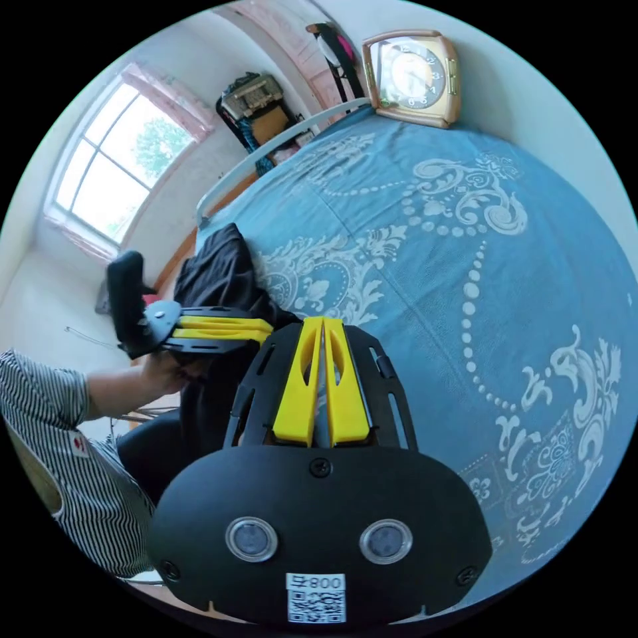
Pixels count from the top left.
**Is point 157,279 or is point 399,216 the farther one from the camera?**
Point 157,279.

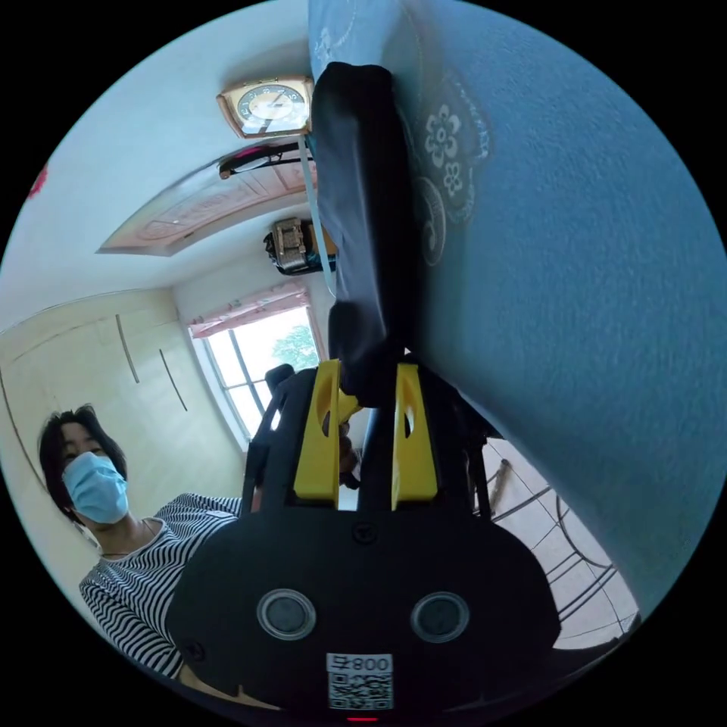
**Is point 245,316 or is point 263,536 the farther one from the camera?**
Point 245,316.

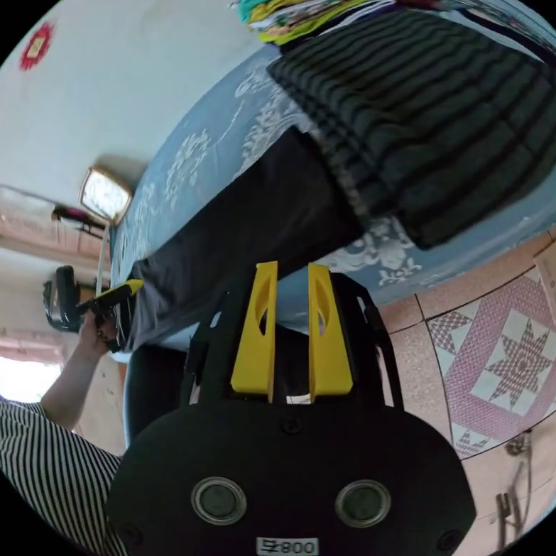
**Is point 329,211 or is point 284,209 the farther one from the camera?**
Point 284,209.

